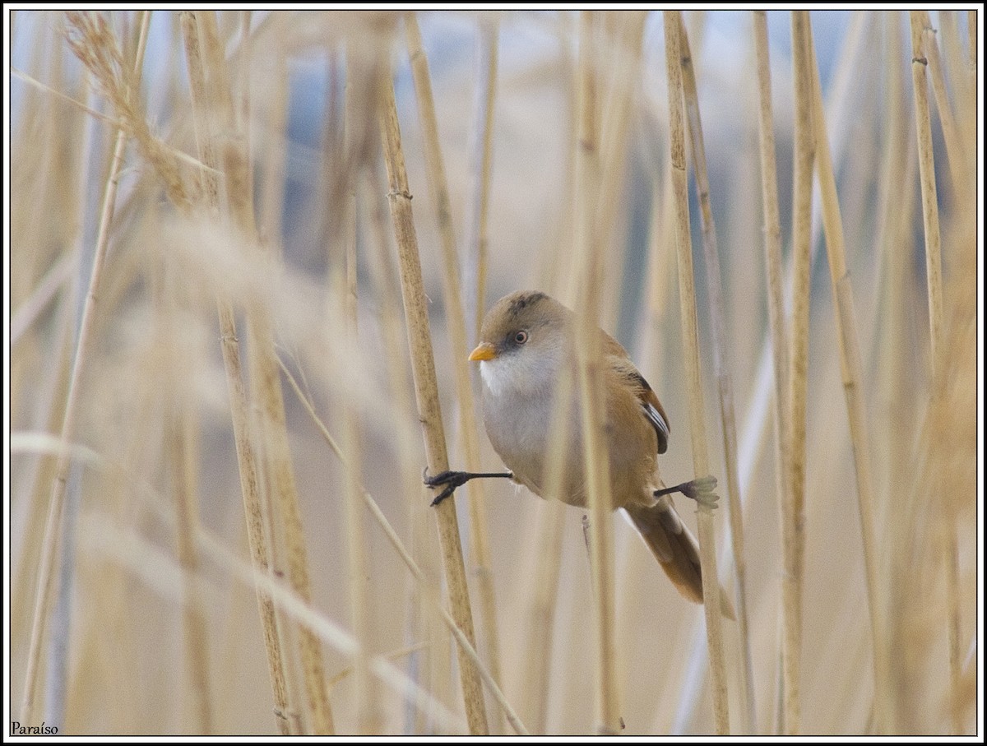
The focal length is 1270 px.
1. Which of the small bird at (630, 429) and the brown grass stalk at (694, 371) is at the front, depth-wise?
the brown grass stalk
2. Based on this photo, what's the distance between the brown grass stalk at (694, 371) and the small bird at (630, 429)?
10.7 centimeters
